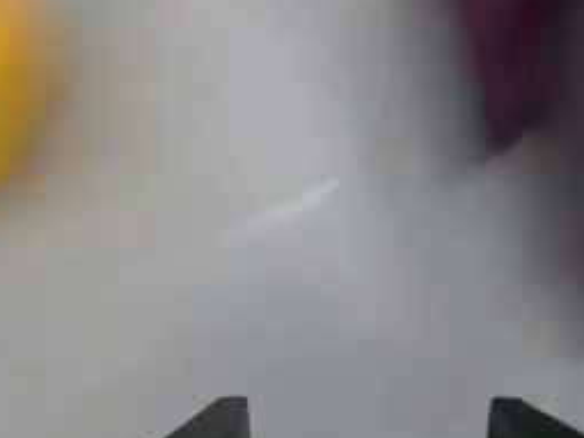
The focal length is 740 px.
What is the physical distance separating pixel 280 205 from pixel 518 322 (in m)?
0.080

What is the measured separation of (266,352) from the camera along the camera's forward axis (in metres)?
0.220

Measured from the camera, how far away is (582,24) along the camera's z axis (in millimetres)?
230

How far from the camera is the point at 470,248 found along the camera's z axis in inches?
8.79

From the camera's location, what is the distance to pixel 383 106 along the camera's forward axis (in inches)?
9.00

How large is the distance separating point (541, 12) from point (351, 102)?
0.064 metres

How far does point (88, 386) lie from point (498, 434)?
0.150 meters

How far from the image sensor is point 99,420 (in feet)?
0.713

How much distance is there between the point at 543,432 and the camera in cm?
9.0

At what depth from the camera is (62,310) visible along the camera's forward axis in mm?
221

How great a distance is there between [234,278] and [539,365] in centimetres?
9.5

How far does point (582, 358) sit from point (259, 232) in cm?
10.5

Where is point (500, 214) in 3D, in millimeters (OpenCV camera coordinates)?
(63, -1, 224)

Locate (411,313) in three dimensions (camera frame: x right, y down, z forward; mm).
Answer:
(36, 29, 221)

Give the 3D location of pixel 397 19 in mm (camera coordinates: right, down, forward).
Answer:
(32, -60, 232)

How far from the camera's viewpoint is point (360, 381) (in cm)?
21.9

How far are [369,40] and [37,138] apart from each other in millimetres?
104

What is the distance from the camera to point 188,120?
228 mm
